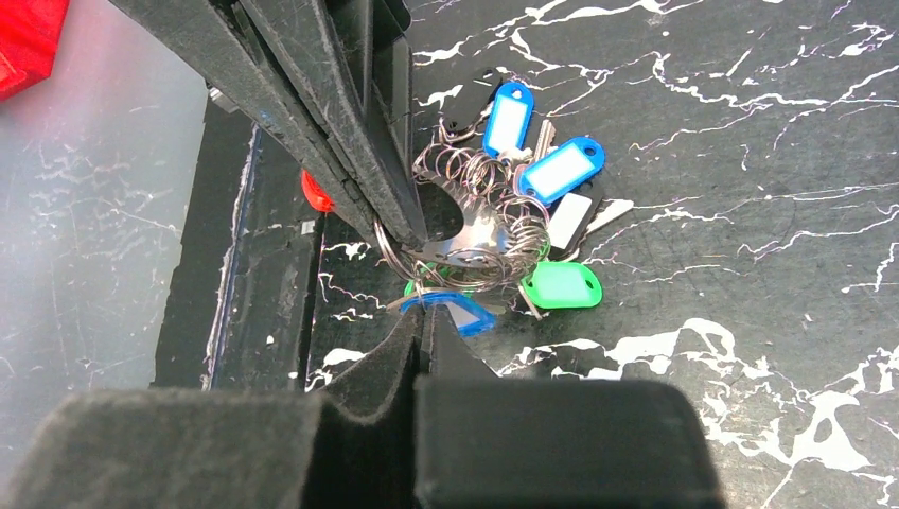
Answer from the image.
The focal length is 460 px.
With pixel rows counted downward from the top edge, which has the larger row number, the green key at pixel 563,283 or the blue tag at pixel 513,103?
the green key
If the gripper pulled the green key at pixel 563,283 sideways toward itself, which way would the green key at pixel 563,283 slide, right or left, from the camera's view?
left
